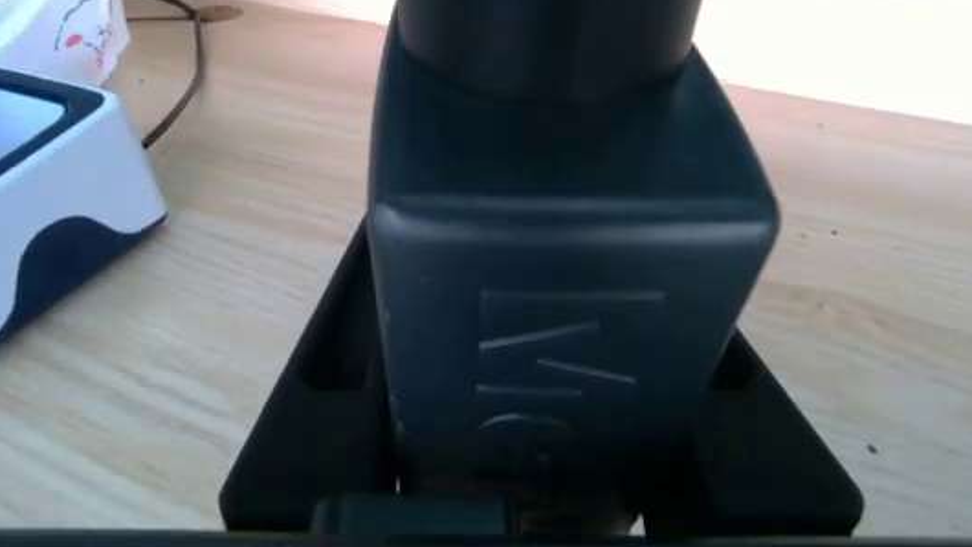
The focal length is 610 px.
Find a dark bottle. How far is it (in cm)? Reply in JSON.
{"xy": [571, 221], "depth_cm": 5.4}
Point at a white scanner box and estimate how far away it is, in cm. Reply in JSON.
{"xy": [21, 199], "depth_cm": 23.3}
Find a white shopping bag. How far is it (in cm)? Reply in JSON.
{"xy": [33, 30], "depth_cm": 33.7}
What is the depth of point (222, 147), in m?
0.373
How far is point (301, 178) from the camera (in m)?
0.345
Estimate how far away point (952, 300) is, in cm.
27.2
